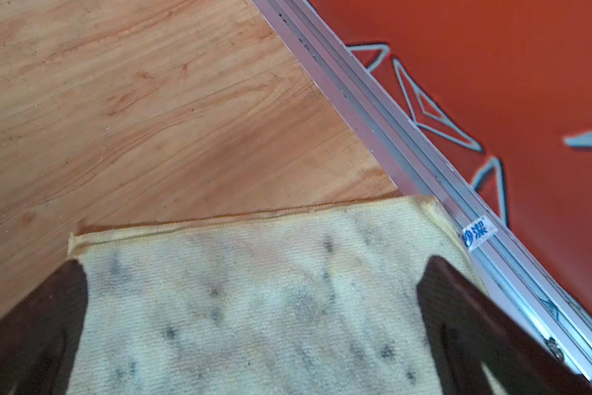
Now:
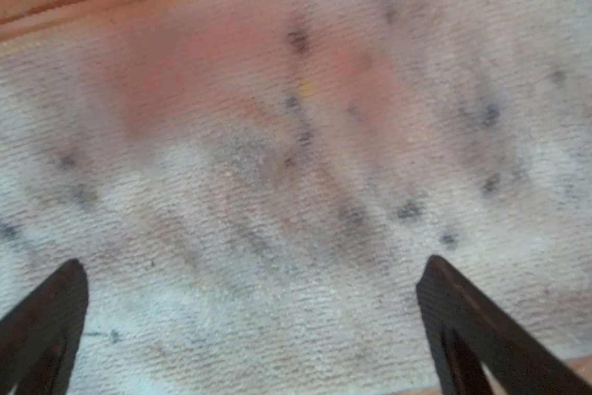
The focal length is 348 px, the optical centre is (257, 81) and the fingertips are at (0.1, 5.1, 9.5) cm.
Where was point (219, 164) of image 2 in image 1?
[288, 307]
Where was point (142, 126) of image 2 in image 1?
[256, 276]
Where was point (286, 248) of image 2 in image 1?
[322, 367]
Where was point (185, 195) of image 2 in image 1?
[269, 323]
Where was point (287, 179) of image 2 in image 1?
[322, 321]
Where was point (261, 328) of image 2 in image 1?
out of view
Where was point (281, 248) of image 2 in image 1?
[319, 367]
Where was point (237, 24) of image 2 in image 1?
[303, 235]
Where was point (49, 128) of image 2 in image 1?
[211, 272]
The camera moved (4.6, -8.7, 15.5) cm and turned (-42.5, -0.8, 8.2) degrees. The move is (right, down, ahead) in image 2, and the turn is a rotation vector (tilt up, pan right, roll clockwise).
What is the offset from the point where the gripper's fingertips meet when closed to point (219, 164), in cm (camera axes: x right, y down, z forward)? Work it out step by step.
Same point in image 1: (288, 307)
Lens distortion: small, but non-square pixels can throw off triangulation
Estimated depth ≈ 12.1 cm
Right of the camera ≈ -1.3 cm
Down from the camera ≈ 2.7 cm
Offset = (right, down, depth) − fingertips = (-1.3, 2.7, 12.1) − (0.1, 5.1, 9.5) = (-1.4, -2.4, 2.6) cm
Would the fingertips close on that exact spot? no
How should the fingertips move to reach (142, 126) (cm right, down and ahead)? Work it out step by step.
Same point in image 1: (256, 276)
Lens distortion: small, but non-square pixels can throw off triangulation
Estimated depth ≈ 11.9 cm
Right of the camera = (x − centre x) × depth / focal length = (142 − 257) × 11.9 / 348 = -3.9 cm
Down from the camera = (y − centre y) × depth / focal length = (126 − 81) × 11.9 / 348 = 1.5 cm
Offset = (right, down, depth) − fingertips = (-3.9, 1.5, 11.9) − (0.1, 5.1, 9.5) = (-4.0, -3.6, 2.4) cm
Would the fingertips close on that exact spot? no
